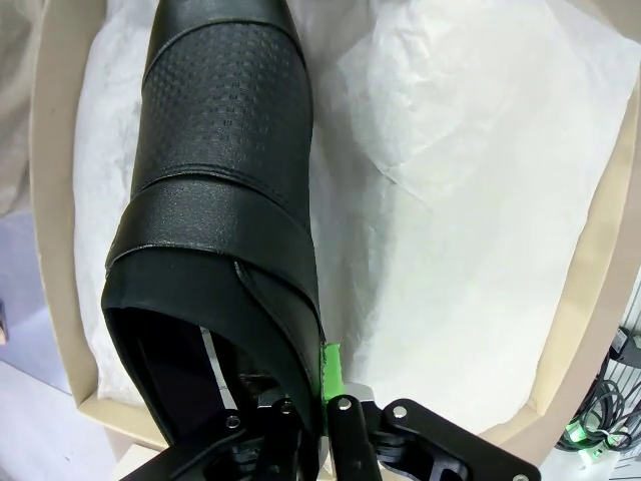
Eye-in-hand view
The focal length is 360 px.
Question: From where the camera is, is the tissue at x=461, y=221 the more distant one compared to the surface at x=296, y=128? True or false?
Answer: true

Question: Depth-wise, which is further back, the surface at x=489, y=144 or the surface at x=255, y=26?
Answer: the surface at x=489, y=144

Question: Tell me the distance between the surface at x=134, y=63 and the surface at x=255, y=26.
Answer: ~12.8 cm

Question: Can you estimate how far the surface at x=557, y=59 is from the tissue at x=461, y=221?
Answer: ~12.3 cm

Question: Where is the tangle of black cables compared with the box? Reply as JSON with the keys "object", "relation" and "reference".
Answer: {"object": "black cables", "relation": "next to", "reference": "box"}

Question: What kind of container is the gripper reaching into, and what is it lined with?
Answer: It is an open beige box lined with white tissue paper.

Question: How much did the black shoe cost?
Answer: The photo doesn't show a price, so I can't tell what the shoe cost.

